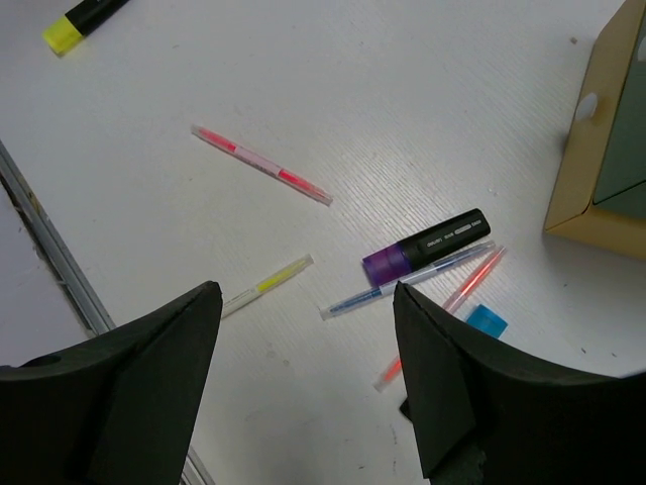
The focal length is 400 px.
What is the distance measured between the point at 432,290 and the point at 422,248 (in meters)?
0.037

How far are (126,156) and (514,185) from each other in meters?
0.360

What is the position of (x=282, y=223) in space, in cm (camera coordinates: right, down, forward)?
(-3.7, -2.2, 35.2)

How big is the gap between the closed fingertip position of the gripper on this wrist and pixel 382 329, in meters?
0.191

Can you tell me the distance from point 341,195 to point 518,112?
6.71 inches

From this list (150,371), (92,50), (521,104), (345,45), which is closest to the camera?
(150,371)

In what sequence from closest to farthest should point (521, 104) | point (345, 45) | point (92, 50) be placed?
1. point (521, 104)
2. point (345, 45)
3. point (92, 50)

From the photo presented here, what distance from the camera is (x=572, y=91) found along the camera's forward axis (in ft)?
1.115

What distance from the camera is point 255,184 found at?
0.362 m

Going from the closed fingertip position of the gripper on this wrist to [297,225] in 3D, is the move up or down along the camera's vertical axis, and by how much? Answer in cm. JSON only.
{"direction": "up", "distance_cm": 3.7}

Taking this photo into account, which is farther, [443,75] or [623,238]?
[443,75]

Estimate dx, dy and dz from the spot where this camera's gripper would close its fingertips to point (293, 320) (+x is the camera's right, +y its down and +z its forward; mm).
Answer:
(-19, 45, 187)

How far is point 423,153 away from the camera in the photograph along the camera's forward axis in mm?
347

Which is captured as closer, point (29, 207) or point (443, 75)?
point (443, 75)

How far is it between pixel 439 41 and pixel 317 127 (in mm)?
139

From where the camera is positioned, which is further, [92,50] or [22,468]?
[92,50]

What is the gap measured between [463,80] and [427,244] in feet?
0.518

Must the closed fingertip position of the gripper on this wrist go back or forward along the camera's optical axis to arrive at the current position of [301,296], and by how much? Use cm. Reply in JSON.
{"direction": "forward", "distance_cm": 19.0}

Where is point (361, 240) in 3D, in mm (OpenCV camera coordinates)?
(33, -6, 341)

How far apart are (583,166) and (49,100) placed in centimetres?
49.9

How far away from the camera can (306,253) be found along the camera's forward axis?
1.132 ft

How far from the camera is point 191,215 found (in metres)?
0.365

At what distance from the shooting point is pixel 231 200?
36.2 cm

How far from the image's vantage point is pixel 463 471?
8.0 cm

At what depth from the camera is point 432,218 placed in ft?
1.103

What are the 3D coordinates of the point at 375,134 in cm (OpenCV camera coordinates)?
(4.7, -10.2, 35.6)

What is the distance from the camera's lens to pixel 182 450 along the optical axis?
0.364 ft
